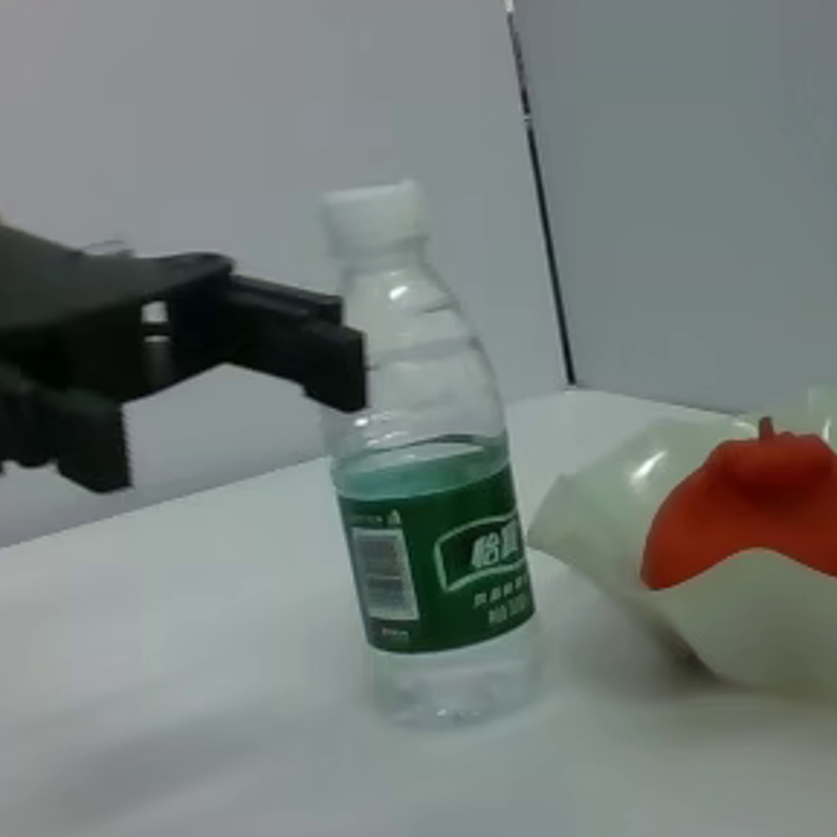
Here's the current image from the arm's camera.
Give your best guess for how wide the bottle at (418, 461) is. Use centimetres.

6

Give me the depth of the bottle at (418, 461). Use centimetres.

56

The bottle at (418, 461), length end to end? Use centimetres.

18

